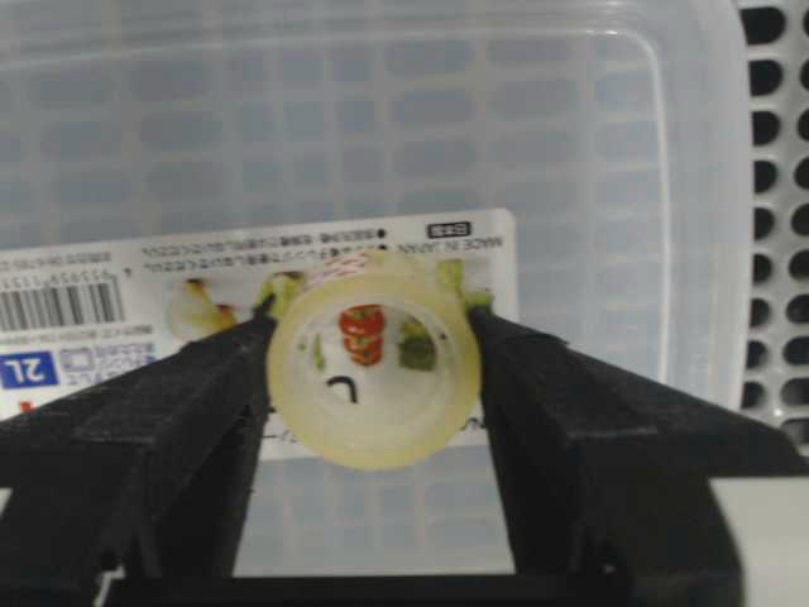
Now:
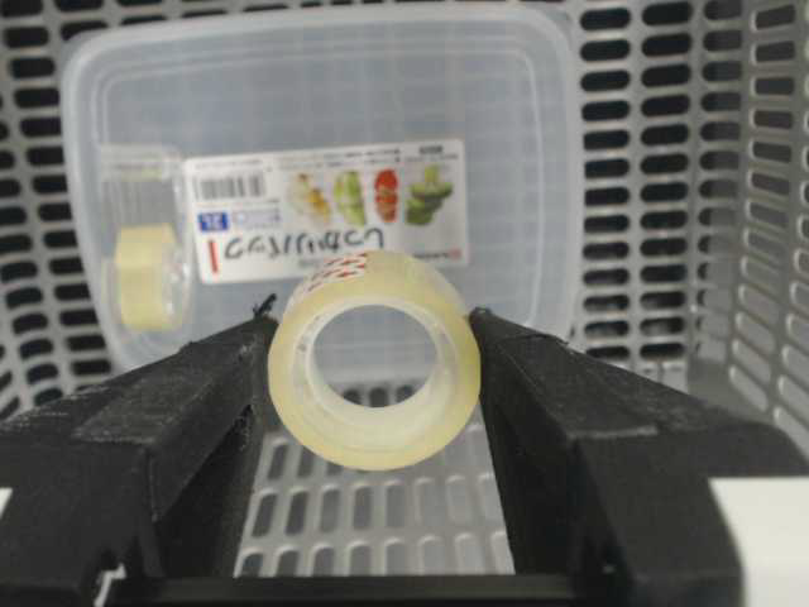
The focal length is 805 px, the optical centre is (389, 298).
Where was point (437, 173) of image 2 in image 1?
[463, 274]
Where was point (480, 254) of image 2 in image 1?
hidden
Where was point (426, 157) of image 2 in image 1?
[440, 244]
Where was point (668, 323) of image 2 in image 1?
out of view
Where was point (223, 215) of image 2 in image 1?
[44, 358]
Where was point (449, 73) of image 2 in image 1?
[485, 76]
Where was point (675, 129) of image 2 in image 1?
out of view
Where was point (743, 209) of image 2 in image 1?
out of view
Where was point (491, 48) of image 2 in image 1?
[571, 23]
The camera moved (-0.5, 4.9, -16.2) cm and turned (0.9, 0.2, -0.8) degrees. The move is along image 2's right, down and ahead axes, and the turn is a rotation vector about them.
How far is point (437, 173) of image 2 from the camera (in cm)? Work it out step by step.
Match in image 1: (463, 274)
Lens distortion: small
Without the rotation = (463, 274) rotated by (-0.9, -0.2, 0.8) degrees = (460, 288)
Shift in y = 288 − 173 = 115 px
Pixels from centre = 288 − 298 = -10 px
Depth = (focal length × move down − pixels from centre × move ahead) / shift = (805 × 4.9 − (-10) × (-16.2)) / 115 = (3944.5 − 162) / 115 = 3782.5 / 115 = 32.9 cm
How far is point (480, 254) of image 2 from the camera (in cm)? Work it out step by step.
Match in image 1: hidden, so can't triangulate
Estimated depth ≈ 33.8 cm
